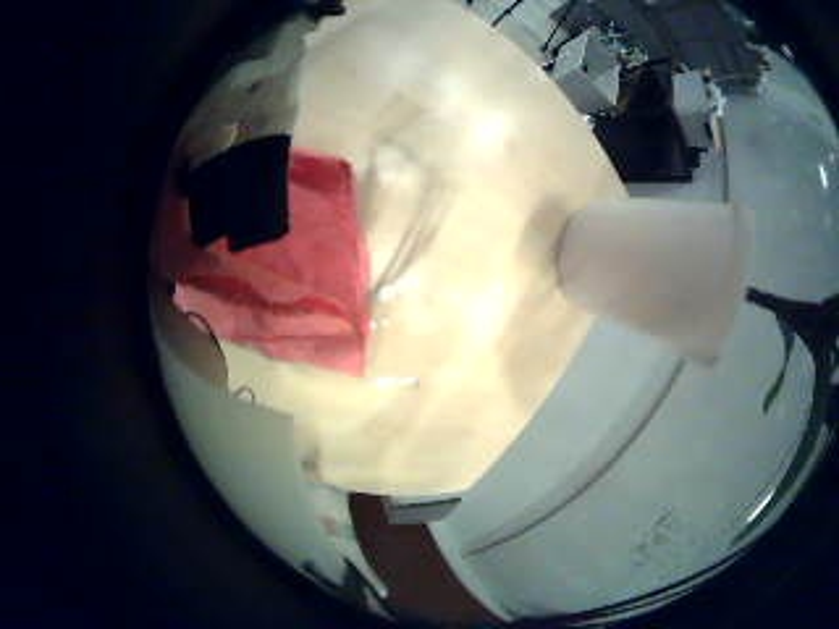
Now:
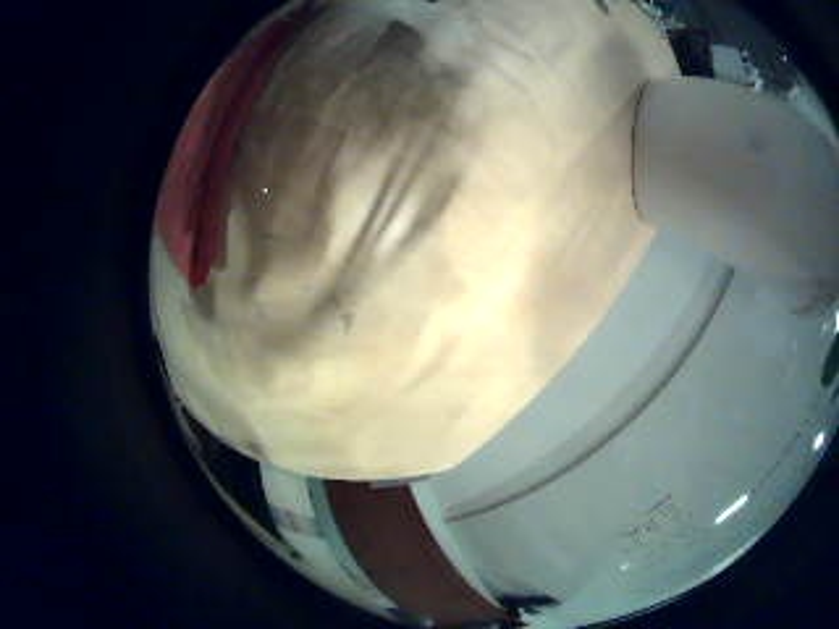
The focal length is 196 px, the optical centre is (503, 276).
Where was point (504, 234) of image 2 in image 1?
[485, 341]
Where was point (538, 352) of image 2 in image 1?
[519, 392]
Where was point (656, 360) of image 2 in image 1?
[646, 388]
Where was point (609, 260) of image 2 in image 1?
[558, 333]
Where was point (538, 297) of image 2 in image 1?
[510, 363]
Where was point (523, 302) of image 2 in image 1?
[500, 367]
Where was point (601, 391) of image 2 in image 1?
[601, 421]
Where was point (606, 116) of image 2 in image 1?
[535, 265]
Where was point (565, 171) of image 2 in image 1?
[511, 306]
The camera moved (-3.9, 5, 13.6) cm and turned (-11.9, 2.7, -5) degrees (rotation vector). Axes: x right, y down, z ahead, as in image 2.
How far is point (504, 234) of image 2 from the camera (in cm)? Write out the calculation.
Match in image 1: (485, 341)
Lens distortion: small
Without the rotation = (485, 341) rotated by (11.9, -2.7, 5) degrees = (473, 296)
Parallax in y = 296 − 234 = 62 px
Pixels from centre = 296 − 276 = 20 px
Depth = (focal length × move down − pixels from centre × move ahead) ÷ parallax = (196 × 5 − 20 × 13.6) ÷ 62 = (980 − 272) ÷ 62 = 708 ÷ 62 = 11.4 cm
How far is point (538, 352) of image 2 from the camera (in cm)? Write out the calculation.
Match in image 1: (519, 392)
Lens distortion: too large to triangulate
Depth ≈ 19.4 cm
